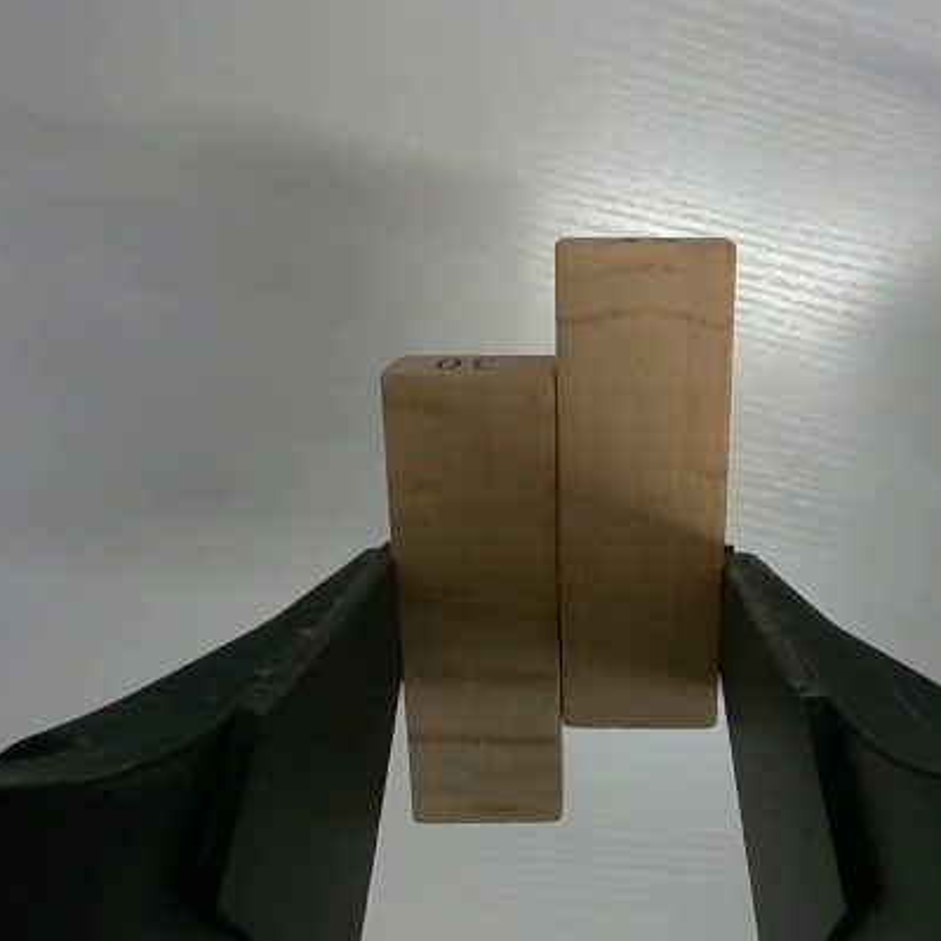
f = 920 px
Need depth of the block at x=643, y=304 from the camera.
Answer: Approx. 127mm.
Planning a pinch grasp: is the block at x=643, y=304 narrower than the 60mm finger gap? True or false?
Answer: True.
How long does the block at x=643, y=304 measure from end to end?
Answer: Approx. 75mm.
